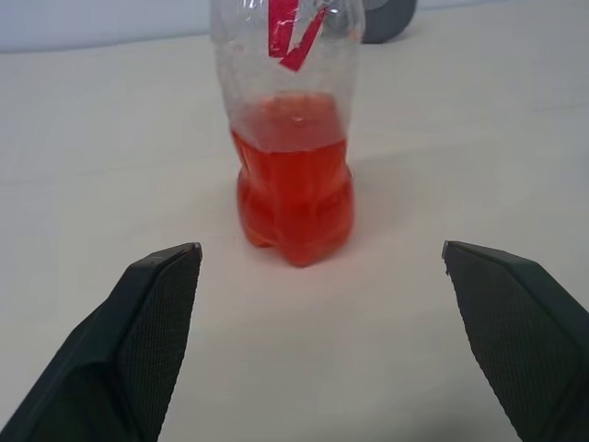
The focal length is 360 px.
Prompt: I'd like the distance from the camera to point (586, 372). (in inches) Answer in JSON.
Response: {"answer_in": 2.2}

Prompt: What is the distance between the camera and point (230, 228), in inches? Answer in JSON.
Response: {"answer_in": 8.5}

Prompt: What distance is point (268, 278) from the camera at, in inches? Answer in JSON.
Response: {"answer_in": 7.4}

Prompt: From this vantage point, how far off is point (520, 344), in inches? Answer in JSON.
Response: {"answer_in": 2.8}

